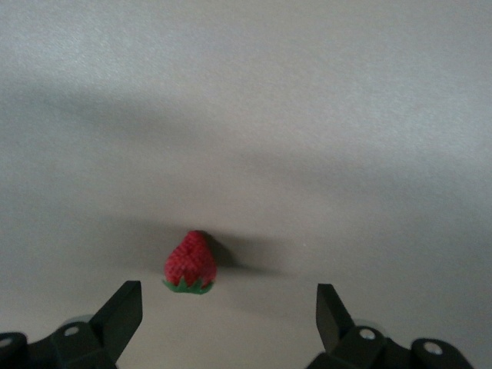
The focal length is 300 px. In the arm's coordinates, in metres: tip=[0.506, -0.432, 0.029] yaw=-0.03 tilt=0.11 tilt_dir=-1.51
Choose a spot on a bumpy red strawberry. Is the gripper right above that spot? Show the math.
Bumpy red strawberry: pixel (190, 269)
Going straight down, the gripper lands at: (232, 272)
Offset right in the image ≈ -0.022 m
Offset up in the image ≈ 0.014 m
Image right, in the arm's axes = (cos(yaw), sin(yaw)) = (cos(-0.03), sin(-0.03)) = (1.000, -0.030)
Image up, in the arm's axes = (-sin(yaw), cos(yaw)) = (0.030, 1.000)
Move = offset right × image right + offset up × image up = -0.022 × (1.000, -0.030) + 0.014 × (0.030, 1.000) = (-0.022, 0.015) m
Goal = tip + move = (0.506, -0.432) + (-0.022, 0.015) = (0.484, -0.417) m
Length of the move = √((-0.022)² + 0.015²) = 0.027 m
Lined up (within 0.02 m)? 0.027 ≥ 0.02, so no
